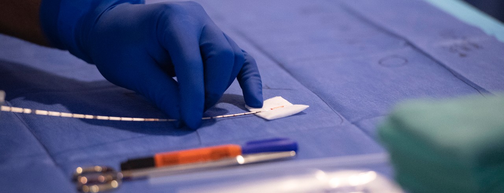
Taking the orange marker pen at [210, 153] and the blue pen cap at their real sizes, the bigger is the orange marker pen.
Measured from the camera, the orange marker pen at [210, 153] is 506 mm away.
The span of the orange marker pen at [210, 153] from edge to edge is 10 mm.
